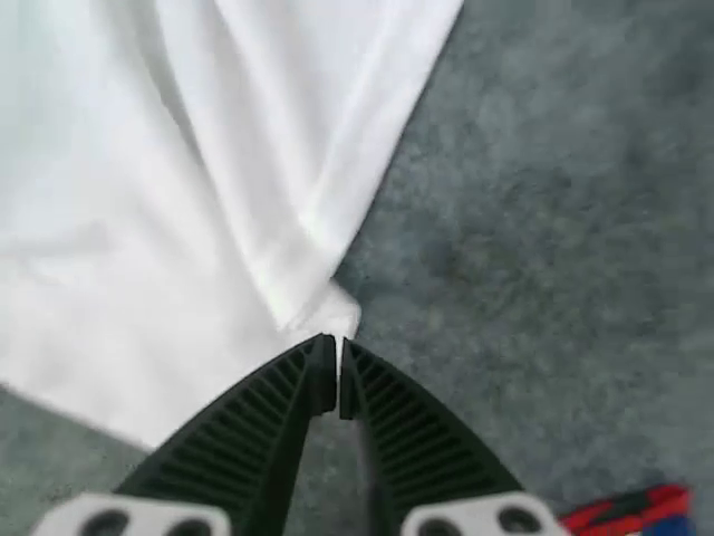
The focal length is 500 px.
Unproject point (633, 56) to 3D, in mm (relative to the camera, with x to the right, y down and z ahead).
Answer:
(83, -66, 158)

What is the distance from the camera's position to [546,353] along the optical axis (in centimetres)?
19.5

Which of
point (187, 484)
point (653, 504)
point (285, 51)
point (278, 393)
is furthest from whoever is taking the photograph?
point (653, 504)

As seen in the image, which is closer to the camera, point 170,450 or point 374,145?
point 170,450

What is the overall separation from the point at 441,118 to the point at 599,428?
0.14 metres

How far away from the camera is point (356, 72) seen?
0.15 m

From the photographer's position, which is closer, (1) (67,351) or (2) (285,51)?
(2) (285,51)

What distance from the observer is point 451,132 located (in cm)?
16.2

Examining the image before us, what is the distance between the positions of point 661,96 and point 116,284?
0.621ft

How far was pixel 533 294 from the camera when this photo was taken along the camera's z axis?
0.608ft

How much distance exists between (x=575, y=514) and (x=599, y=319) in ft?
0.31

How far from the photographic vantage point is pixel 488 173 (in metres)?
0.17

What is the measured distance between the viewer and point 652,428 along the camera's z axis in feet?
0.70

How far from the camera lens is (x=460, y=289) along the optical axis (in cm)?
18.2

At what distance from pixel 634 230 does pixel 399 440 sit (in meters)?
0.13

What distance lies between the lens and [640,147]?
169 mm

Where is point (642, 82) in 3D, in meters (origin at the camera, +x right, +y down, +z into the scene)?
(0.087, -0.059, 0.161)

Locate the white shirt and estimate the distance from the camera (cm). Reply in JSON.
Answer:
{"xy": [222, 168], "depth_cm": 15.9}
